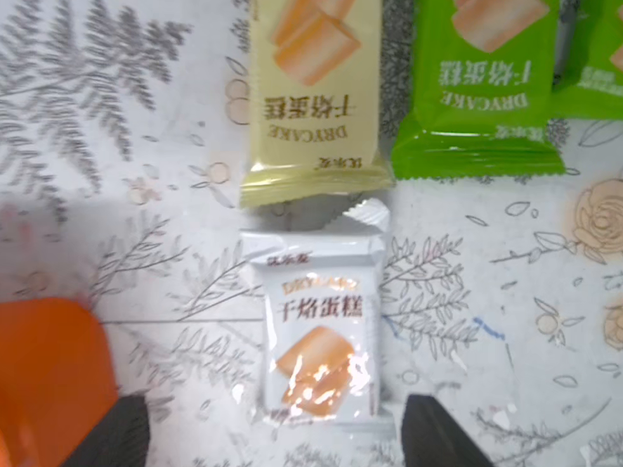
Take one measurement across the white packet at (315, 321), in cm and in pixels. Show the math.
Physical size ~ 6.7 cm
Opposite edges: (315, 231), (315, 421)
Apparent size = 421 - 231 = 190 px
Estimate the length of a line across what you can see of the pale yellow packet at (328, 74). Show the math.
Physical size ~ 4.3 cm
Opposite edges: (250, 74), (379, 74)
Apparent size = 379 - 250 = 129 px
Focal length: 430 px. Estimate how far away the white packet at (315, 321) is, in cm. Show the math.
Depth = focal length * physical size / apparent size = 430 * 6.7 / 190 = 15.2 cm
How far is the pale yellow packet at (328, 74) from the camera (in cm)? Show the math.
Depth = focal length * physical size / apparent size = 430 * 4.3 / 129 = 14.3 cm
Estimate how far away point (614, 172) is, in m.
0.15
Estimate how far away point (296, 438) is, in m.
0.18
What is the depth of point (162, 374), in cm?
17.9
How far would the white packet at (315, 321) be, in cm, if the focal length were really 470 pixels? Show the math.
Depth = focal length * physical size / apparent size = 470 * 6.7 / 190 = 16.6 cm
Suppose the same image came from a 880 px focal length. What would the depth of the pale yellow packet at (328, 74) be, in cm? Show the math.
Depth = focal length * physical size / apparent size = 880 * 4.3 / 129 = 29.3 cm
